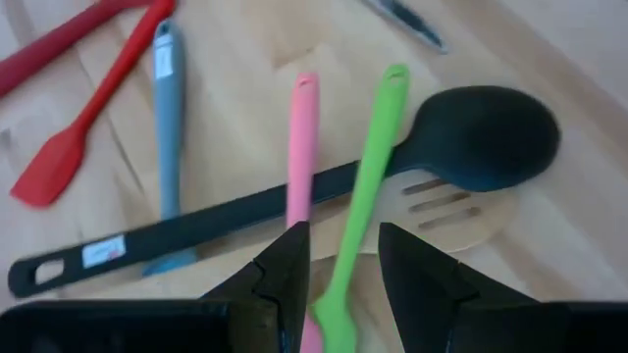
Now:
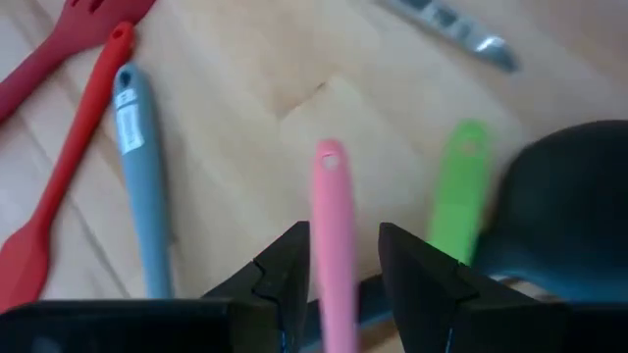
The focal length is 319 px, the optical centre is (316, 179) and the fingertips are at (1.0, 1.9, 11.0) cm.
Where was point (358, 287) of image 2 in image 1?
[313, 177]
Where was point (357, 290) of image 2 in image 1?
[312, 179]
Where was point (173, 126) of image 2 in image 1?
[195, 70]
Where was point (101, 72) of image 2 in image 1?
[146, 23]
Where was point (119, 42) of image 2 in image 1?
[162, 3]
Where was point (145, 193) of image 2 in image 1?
[168, 110]
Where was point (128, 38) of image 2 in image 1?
[169, 2]
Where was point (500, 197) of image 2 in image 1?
[414, 124]
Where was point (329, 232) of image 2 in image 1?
[300, 130]
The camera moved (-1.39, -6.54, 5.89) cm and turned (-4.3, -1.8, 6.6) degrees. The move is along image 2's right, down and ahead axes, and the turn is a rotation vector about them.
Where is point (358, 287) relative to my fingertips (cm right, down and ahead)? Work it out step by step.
Same point in image 1: (313, 177)
Lens distortion: small
Without the rotation = (313, 177) rotated by (4.3, 1.8, -6.6) degrees = (321, 153)
Parallax in y = 153 - 287 = -134 px
Pixels from centre = 153 - 179 = -26 px
Depth = (focal length * move down - pixels from centre * move ahead) / parallax = (319 * (-6.54) - (-26) * 5.89) / (-134) = (-2086.26 - (-153.14)) / (-134) = -1933.12 / (-134) = 14.4 cm
Right of the camera = (x - centre x) * depth / focal length = (358 - 316) * 14.4 / 319 = 1.9 cm
Down from the camera = (y - centre y) * depth / focal length = (287 - 179) * 14.4 / 319 = 4.9 cm
From the fingertips = (right, down, depth) - fingertips = (1.9, 4.9, 14.4) - (1.0, 1.9, 11.0) = (0.9, 3.0, 3.4) cm
Between the fingers? no
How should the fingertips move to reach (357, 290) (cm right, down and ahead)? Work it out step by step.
Same point in image 1: (312, 179)
Lens distortion: small
Without the rotation = (312, 179) rotated by (4.3, 1.8, -6.6) degrees = (321, 155)
Parallax in y = 155 - 290 = -135 px
Pixels from centre = 155 - 179 = -24 px
Depth = (focal length * move down - pixels from centre * move ahead) / parallax = (319 * (-6.54) - (-24) * 5.89) / (-135) = (-2086.26 - (-141.36)) / (-135) = -1944.9 / (-135) = 14.4 cm
Right of the camera = (x - centre x) * depth / focal length = (357 - 316) * 14.4 / 319 = 1.9 cm
Down from the camera = (y - centre y) * depth / focal length = (290 - 179) * 14.4 / 319 = 5.0 cm
From the fingertips = (right, down, depth) - fingertips = (1.9, 5.0, 14.4) - (1.0, 1.9, 11.0) = (0.9, 3.1, 3.4) cm
Between the fingers? no
